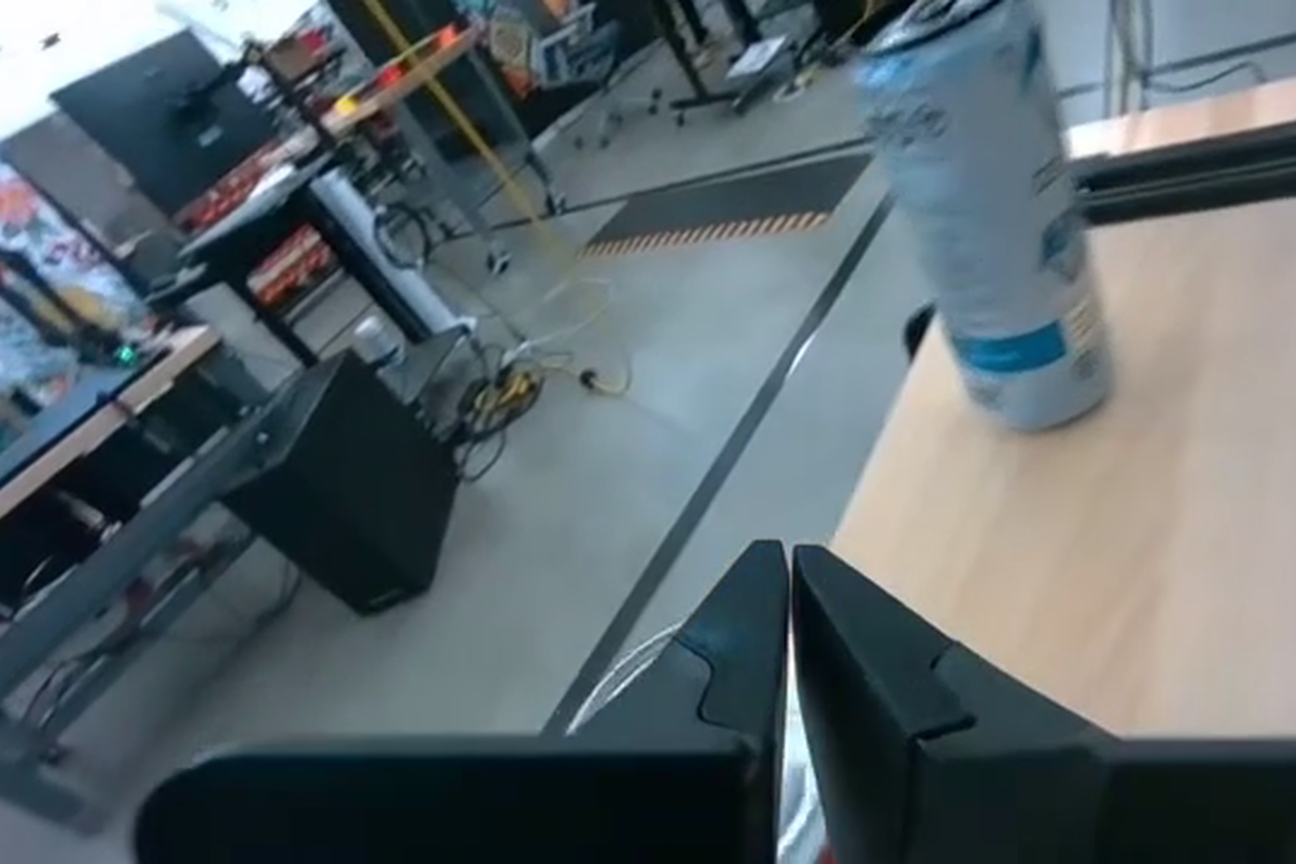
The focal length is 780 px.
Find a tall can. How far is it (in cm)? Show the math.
Pixel: (994, 217)
Endpoints: (912, 230), (1077, 195)
Span in pixels = √((1077 - 912)² + (230 - 195)²) = 169 px
True span ≈ 5.3 cm
Distance from the camera = focal length · true span / span in pixels = 780 · 5.3 / 169 = 24.5 cm
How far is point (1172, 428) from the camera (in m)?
0.274
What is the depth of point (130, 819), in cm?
209.6
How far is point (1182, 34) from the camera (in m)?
2.581
